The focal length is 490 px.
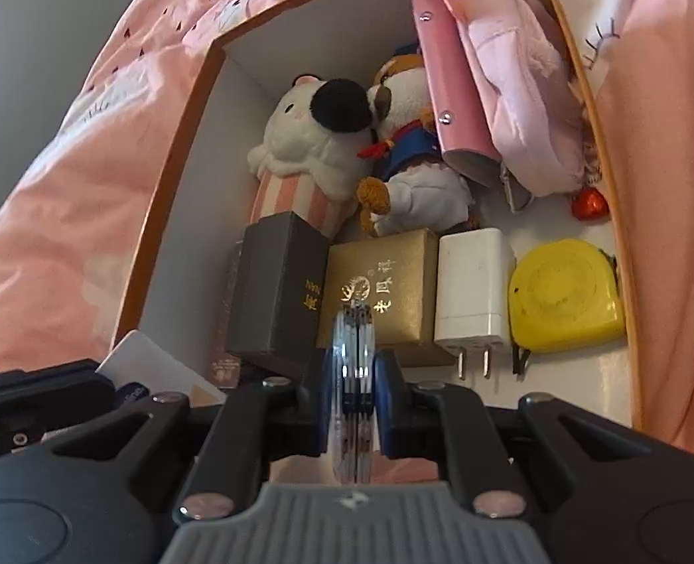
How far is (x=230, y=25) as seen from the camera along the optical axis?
1.592 ft

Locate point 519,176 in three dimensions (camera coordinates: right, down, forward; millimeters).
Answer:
(80, -48, 218)

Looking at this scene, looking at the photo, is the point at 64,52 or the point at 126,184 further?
the point at 64,52

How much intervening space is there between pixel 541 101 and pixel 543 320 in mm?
96

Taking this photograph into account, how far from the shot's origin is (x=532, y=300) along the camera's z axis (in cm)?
21.7

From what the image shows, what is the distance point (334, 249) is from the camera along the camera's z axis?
265mm

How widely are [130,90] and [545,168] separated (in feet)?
1.496

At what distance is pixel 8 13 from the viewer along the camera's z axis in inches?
45.03

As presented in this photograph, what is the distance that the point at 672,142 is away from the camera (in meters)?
0.199

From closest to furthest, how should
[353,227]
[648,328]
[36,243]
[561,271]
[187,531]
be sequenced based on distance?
[187,531] < [648,328] < [561,271] < [353,227] < [36,243]

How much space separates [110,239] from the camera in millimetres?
420

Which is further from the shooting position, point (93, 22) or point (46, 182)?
point (93, 22)

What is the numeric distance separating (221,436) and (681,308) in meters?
0.188

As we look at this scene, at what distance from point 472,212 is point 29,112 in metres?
1.553

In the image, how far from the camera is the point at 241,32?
291mm

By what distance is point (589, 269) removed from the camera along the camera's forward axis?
20.6 centimetres

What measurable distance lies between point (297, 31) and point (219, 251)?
5.81 inches

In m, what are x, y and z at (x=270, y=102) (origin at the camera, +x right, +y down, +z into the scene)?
(-0.056, -0.129, 0.342)

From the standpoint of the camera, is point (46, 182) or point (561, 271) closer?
point (561, 271)

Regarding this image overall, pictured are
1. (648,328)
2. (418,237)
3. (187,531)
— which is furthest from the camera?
(418,237)

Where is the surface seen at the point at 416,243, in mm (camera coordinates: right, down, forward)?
(34, -18, 238)

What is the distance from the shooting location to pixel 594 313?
0.651ft

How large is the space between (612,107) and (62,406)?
29.6 centimetres
